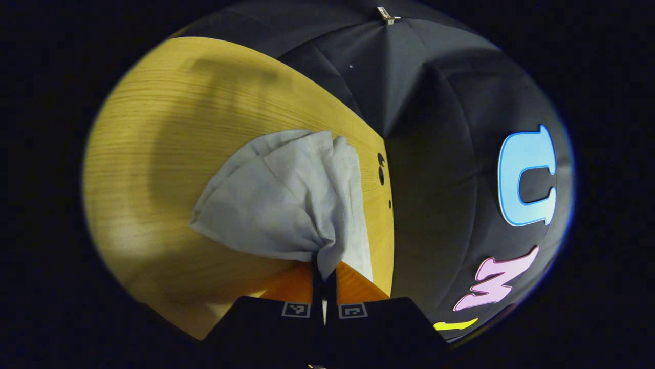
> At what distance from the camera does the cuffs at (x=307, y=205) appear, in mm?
139 mm
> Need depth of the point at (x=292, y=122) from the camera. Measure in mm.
149 mm
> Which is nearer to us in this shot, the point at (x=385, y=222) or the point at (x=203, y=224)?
the point at (x=203, y=224)
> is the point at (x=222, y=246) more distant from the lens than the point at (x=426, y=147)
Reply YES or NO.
NO
